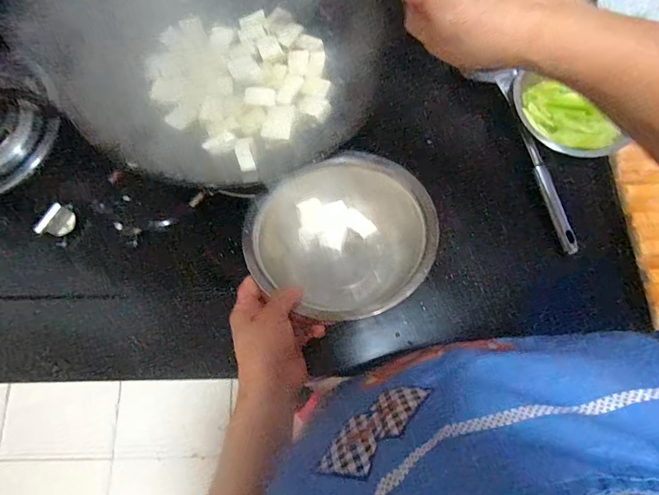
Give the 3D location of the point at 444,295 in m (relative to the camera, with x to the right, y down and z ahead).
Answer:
(0.149, 0.062, 0.534)

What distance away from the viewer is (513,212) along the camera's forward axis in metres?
0.552

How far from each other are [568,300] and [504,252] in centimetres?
9.6

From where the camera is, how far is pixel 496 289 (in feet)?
1.777

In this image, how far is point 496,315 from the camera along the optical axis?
1.747 ft

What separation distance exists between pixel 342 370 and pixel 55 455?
1.414 metres

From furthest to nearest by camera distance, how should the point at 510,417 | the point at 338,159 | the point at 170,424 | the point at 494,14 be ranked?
the point at 170,424, the point at 338,159, the point at 494,14, the point at 510,417

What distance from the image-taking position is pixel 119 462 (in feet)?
4.011

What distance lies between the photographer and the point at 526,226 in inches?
21.61

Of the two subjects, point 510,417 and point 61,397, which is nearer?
point 510,417

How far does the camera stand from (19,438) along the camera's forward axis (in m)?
1.313

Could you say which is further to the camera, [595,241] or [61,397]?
[61,397]

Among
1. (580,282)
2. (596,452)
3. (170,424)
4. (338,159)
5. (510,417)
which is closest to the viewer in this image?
(596,452)

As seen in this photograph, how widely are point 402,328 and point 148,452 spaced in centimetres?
112.7

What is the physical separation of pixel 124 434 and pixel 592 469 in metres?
1.381

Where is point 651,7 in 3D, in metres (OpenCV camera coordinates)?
(0.451, -0.336, 0.576)

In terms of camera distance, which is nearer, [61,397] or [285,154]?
[285,154]

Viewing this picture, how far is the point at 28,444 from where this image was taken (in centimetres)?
133.4

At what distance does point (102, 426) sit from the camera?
153.6 cm

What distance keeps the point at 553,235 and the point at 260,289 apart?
39.2cm

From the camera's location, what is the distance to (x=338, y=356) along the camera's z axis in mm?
506

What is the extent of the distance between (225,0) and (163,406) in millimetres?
1215

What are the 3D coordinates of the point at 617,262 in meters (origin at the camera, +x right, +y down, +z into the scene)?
(0.357, 0.019, 0.510)
